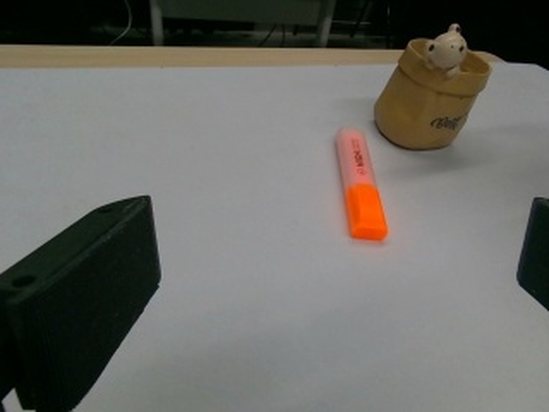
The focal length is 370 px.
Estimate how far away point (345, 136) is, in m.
0.314
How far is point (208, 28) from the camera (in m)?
1.922
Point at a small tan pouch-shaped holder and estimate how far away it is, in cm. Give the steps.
Position in the image: (426, 100)
Endpoints: (392, 75), (468, 116)
Size in the image = √((468 - 392)² + (116 - 75)²) = 86 px
True size ≈ 7.7 cm
Distance = focal length × true size / size in the image = 370 × 7.7 / 86 = 33.1 cm
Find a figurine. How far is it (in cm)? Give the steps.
Position in the image: (446, 48)
Endpoints: (438, 38), (458, 68)
Size in the image = √((458 - 438)² + (68 - 38)²) = 36 px
True size ≈ 2.8 cm
Distance = focal length × true size / size in the image = 370 × 2.8 / 36 = 28.8 cm
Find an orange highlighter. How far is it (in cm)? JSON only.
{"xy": [366, 212], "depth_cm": 25.0}
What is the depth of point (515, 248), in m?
0.273
